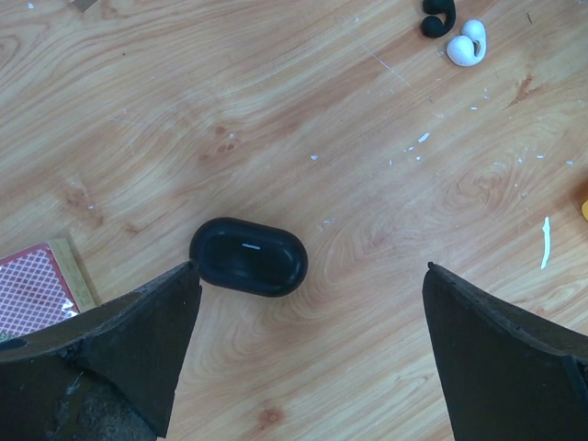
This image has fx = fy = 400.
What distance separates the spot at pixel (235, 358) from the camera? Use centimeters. Approximately 24.2 centimeters.
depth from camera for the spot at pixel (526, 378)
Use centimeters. It's 7.6 centimeters away.
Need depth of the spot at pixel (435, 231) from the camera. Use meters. About 0.246 meters from the camera.
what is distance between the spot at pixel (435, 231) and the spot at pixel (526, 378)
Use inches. 7.0 inches or so.
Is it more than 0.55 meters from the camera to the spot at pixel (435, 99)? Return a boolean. False
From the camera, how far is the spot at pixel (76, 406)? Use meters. The spot at pixel (76, 406) sits about 0.073 meters away.
